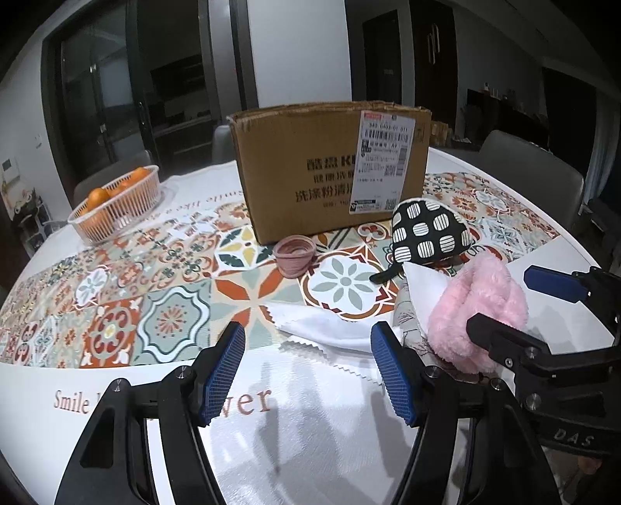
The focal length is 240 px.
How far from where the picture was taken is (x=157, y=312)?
21.6cm

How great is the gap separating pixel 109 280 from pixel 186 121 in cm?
329.6

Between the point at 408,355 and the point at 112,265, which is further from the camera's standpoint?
the point at 112,265

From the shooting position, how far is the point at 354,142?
22.4 centimetres

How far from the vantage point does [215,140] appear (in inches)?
23.94

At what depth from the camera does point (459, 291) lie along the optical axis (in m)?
0.13

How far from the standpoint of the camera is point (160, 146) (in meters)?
2.55

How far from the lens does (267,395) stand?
0.15 m

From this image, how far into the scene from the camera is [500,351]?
0.257 feet

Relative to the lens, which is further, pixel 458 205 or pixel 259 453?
pixel 458 205

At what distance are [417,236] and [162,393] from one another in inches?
9.50

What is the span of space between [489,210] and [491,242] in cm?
11.1

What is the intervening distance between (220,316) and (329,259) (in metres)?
0.13

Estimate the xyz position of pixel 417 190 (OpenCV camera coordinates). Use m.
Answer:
(0.148, -0.099, 0.286)

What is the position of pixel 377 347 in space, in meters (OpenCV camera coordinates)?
(0.032, 0.039, 0.103)

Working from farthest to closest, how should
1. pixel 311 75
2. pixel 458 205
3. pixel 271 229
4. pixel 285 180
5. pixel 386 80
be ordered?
pixel 386 80 > pixel 311 75 > pixel 458 205 > pixel 271 229 > pixel 285 180

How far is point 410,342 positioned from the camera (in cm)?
14.4
